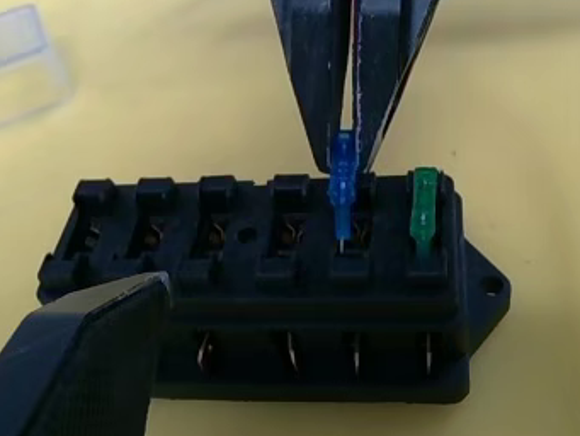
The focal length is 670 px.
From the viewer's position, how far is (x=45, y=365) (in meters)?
0.069

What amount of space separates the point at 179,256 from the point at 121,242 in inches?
0.60

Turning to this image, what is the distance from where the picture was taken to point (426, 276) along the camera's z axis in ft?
0.413

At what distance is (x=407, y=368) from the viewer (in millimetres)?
140

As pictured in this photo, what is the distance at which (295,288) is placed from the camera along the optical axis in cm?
13.4

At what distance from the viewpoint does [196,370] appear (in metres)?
0.149

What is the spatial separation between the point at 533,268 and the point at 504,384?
0.103 feet

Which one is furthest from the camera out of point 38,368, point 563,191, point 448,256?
point 563,191

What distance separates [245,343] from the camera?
0.145 m

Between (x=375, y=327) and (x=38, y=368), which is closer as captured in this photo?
(x=38, y=368)

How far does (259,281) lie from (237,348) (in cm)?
2.1

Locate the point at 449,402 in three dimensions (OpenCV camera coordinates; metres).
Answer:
(0.034, 0.039, 0.139)

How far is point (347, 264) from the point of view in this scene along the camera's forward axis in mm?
130

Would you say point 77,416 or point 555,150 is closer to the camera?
point 77,416

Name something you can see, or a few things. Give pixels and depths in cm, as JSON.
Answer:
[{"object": "green fuse", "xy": [424, 205], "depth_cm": 13.2}, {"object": "fuse box", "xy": [274, 297], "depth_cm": 13.4}, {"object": "blue fuse", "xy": [344, 198], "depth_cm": 13.2}]

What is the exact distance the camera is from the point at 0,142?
0.766ft

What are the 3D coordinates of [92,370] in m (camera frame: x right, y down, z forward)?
(-0.022, 0.017, 0.074)

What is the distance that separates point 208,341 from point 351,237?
39 mm
